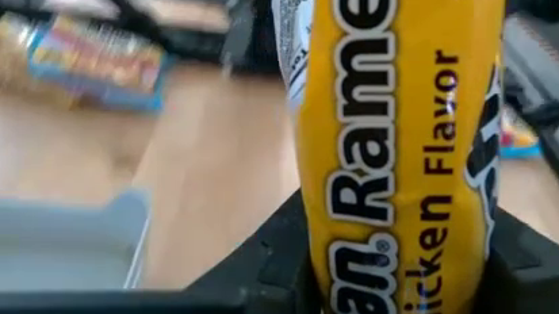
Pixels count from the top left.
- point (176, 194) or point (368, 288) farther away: point (176, 194)
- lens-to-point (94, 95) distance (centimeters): 49.4
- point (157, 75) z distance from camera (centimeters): 51.9
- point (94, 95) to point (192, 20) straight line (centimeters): 23.0
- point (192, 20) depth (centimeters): 66.4
